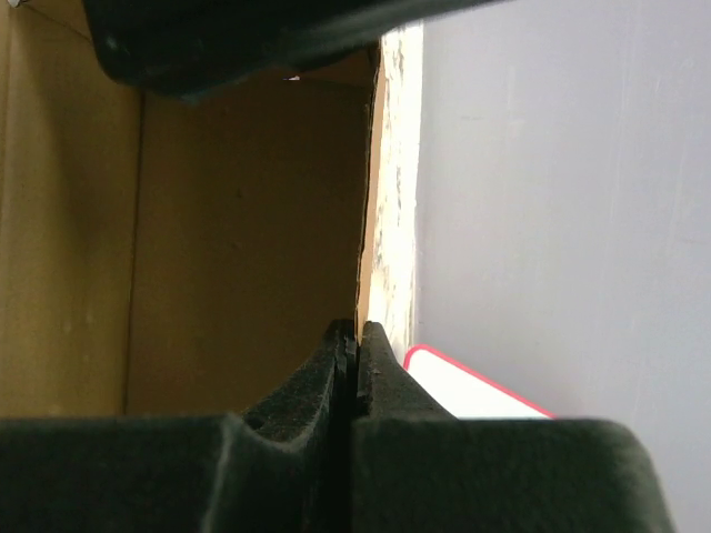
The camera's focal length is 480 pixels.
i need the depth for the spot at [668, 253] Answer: 55.1 centimetres from the camera.
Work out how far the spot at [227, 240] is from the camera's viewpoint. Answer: Depth: 18.6 centimetres.
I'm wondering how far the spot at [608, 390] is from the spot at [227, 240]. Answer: Around 60.2 centimetres.
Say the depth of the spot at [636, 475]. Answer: Somewhere near 3.0 centimetres.
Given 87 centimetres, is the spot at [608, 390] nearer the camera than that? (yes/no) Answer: Yes
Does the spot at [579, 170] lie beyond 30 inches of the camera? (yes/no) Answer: No
